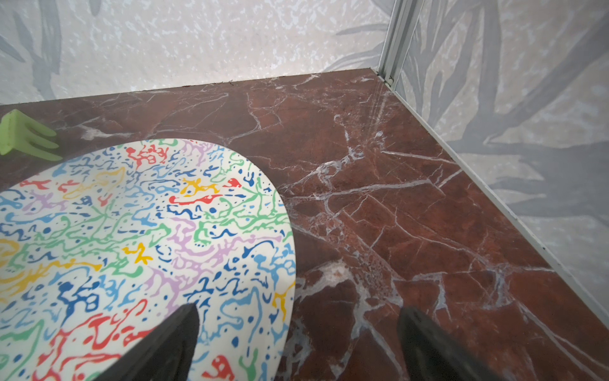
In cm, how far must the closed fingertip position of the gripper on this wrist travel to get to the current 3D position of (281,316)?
2.6

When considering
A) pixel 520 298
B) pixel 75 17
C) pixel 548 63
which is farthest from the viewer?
pixel 75 17

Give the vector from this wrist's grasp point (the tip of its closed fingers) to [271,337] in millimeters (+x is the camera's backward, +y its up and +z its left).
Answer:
(-15, -20, 14)

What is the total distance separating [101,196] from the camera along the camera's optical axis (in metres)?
0.180

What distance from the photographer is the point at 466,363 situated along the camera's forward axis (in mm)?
62

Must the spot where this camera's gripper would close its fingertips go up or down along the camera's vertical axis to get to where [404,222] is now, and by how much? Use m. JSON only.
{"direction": "up", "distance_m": 0.024}

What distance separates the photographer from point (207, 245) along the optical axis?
15.0 cm

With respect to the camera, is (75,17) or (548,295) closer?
(548,295)

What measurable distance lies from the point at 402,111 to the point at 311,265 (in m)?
0.252

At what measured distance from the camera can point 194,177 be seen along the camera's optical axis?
193 mm

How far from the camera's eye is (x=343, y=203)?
211 mm

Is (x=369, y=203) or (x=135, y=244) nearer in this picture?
(x=135, y=244)

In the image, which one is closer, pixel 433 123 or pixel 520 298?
pixel 520 298

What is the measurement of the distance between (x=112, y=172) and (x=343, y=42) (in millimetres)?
396

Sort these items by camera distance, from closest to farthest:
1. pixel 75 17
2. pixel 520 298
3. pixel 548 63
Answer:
pixel 520 298 → pixel 548 63 → pixel 75 17

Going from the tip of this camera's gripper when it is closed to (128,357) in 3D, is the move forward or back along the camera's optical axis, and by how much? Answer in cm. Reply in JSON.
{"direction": "back", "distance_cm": 3.1}

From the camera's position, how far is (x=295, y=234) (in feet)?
0.623

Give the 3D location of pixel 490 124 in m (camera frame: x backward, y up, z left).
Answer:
(-0.269, 0.079, -0.244)

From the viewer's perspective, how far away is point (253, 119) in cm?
29.5

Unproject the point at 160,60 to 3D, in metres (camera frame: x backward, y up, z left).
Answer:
(-0.352, 0.202, 0.225)

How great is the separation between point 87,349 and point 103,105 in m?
0.336

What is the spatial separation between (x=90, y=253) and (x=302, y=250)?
15.1 cm

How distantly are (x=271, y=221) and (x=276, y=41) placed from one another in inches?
13.28

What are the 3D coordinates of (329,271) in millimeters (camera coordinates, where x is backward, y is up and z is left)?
(-171, -59, -26)

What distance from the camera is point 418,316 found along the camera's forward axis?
8.2cm

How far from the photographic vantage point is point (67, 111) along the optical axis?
1.016 feet

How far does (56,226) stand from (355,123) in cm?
31.1
